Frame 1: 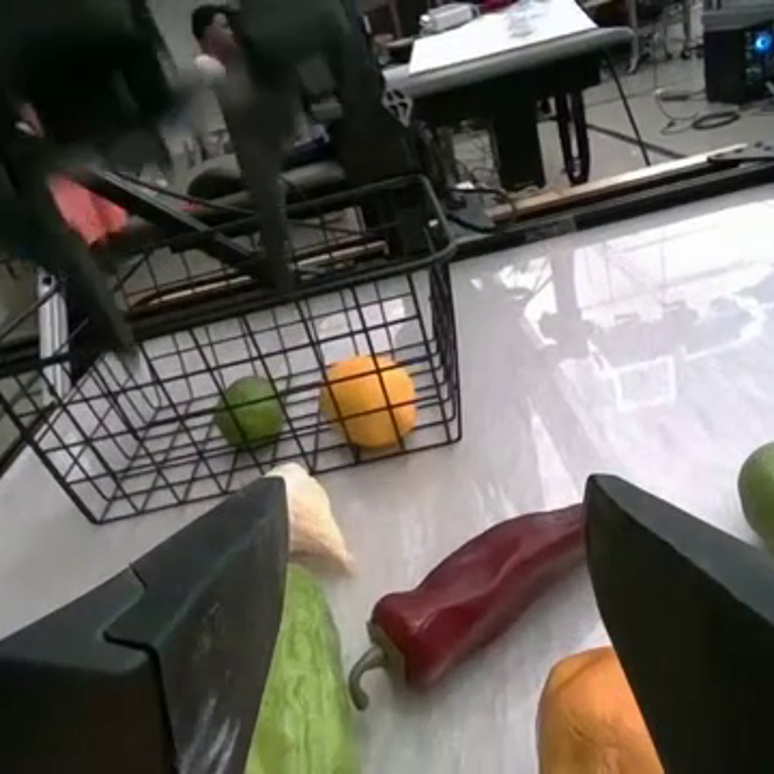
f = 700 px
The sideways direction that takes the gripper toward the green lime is left.
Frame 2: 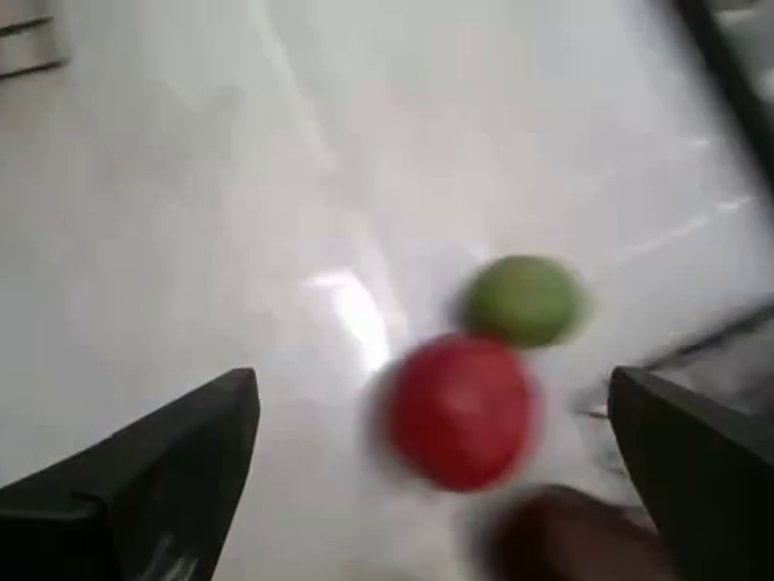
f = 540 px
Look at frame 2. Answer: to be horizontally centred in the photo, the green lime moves left.
